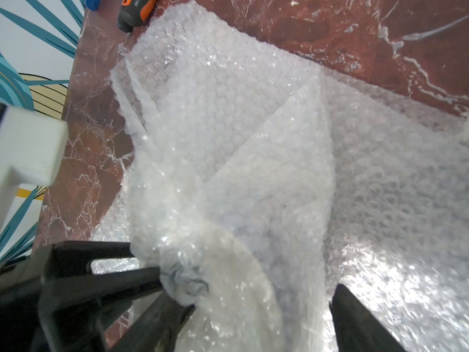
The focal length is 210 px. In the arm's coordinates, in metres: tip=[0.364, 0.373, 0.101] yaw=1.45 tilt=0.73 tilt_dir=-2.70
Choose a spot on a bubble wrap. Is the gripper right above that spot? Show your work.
Bubble wrap: pixel (345, 190)
Going straight down, the gripper lands at: (300, 255)
Offset right in the image: about 0.036 m
Offset up in the image: about 0.049 m
Image right, in the arm's axes = (cos(yaw), sin(yaw)) = (cos(1.45), sin(1.45)) = (0.121, 0.993)
Image up, in the arm's axes = (-sin(yaw), cos(yaw)) = (-0.993, 0.121)
Move = offset right * image right + offset up * image up = 0.036 * (0.121, 0.993) + 0.049 * (-0.993, 0.121) = (-0.044, 0.042) m
Goal = tip + move = (0.364, 0.373) + (-0.044, 0.042) = (0.320, 0.415) m
Distance to move = sqrt((-0.044)^2 + 0.042^2) = 0.061 m
Lined up (within 0.02 m)? 0.061 >= 0.02, so no
